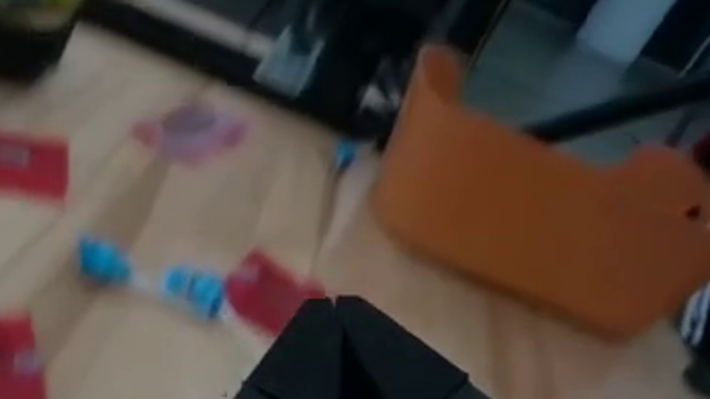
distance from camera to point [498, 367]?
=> The distance between the lens and point [498, 367] is 457 mm.
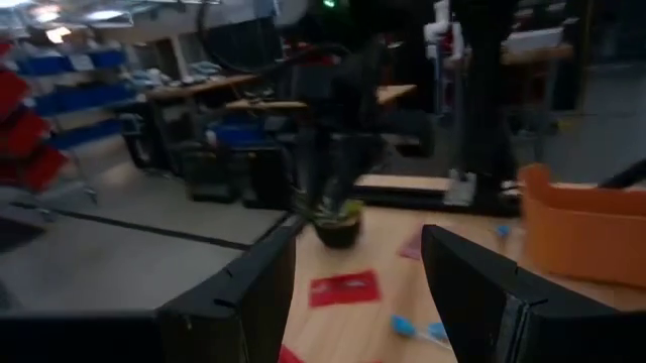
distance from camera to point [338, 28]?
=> The distance between the lens and point [338, 28] is 316 mm.
